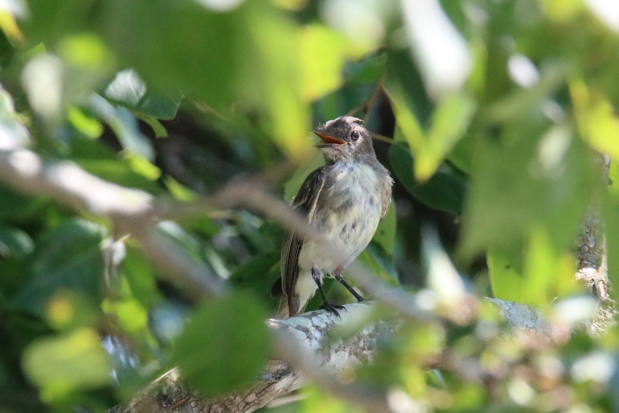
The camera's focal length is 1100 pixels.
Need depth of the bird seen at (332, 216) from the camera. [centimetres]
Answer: 63.3 centimetres
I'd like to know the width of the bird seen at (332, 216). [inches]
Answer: 2.0 inches
